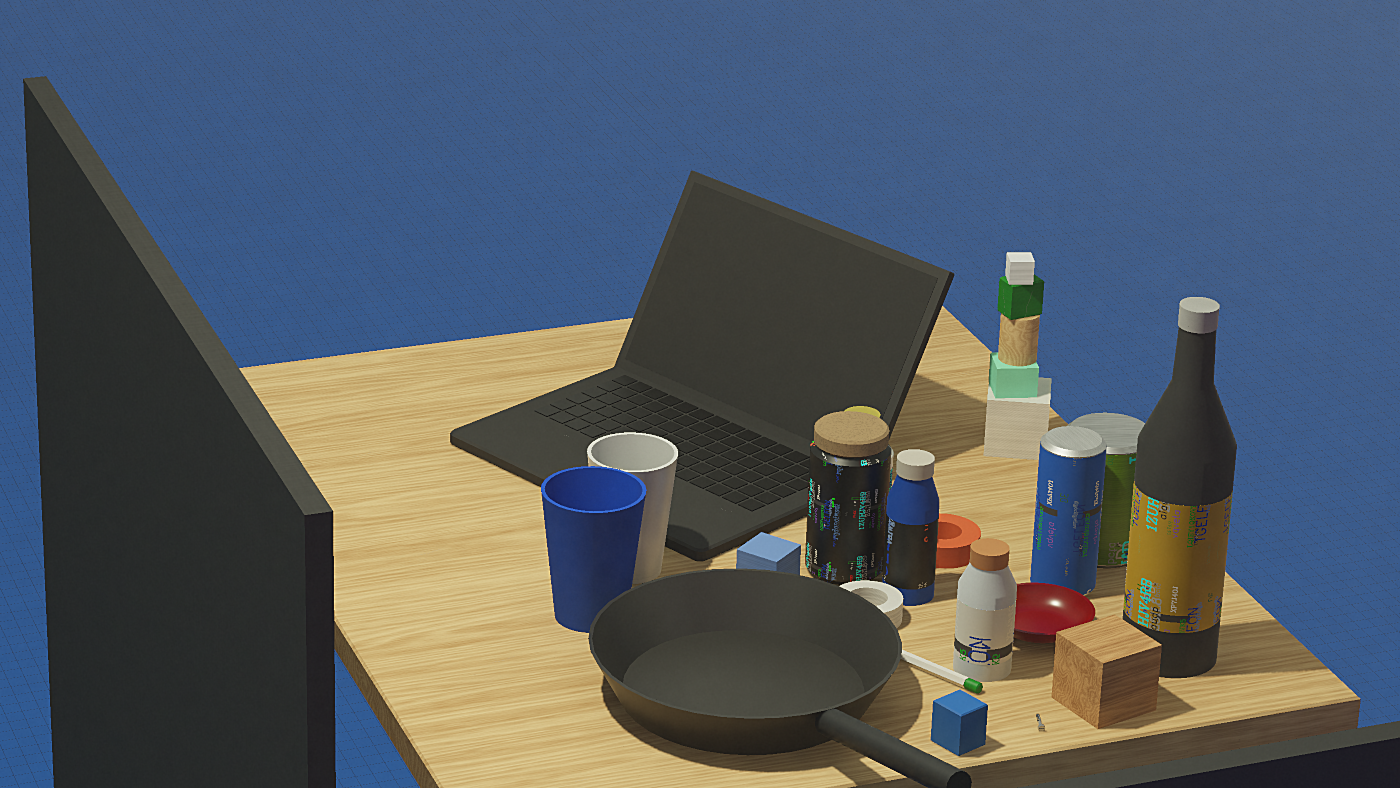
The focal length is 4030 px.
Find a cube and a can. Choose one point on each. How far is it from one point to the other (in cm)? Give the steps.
Cube: pixel (1017, 424), depth ≈ 347.6 cm
Can: pixel (1068, 508), depth ≈ 321.4 cm
Offset in the image plane ≈ 6.8 cm
Depth offset = 347.6 − 321.4 = 26.2 cm
Straight-line distance = √(offset in the image plane² + depth offset²) = √(6.8² + 26.2²) = 27.1 cm
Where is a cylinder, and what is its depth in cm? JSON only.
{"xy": [1018, 340], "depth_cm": 345.6}
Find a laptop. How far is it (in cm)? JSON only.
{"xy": [737, 363], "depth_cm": 352.7}
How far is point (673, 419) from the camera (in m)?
3.51
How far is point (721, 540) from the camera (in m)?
3.31
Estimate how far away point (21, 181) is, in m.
6.05
